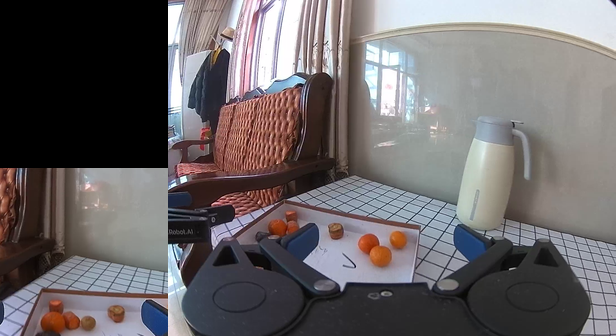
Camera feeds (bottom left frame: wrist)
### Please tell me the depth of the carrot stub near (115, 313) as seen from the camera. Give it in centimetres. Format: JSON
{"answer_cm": 39.3}

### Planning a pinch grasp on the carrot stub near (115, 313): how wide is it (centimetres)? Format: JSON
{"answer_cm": 3.5}

